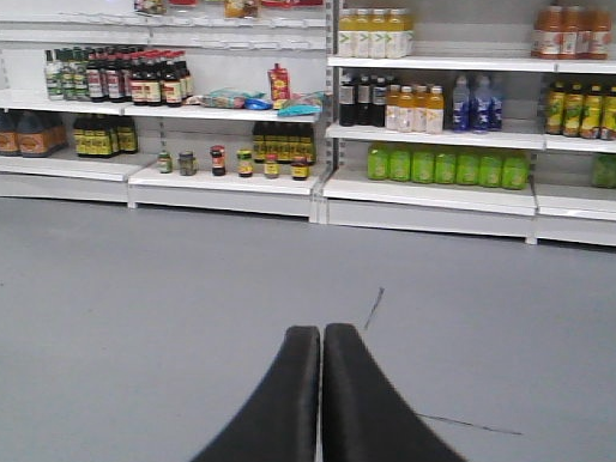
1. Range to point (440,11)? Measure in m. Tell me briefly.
Maybe 2.48 m.
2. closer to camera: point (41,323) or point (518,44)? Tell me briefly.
Point (41,323) is nearer the lens.
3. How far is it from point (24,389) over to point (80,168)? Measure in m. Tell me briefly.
approx 1.54 m
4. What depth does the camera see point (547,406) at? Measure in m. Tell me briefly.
It's about 1.50 m away.
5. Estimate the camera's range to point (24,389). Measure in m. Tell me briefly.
1.60 m from the camera.
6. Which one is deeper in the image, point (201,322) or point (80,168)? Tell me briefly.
It's point (80,168).
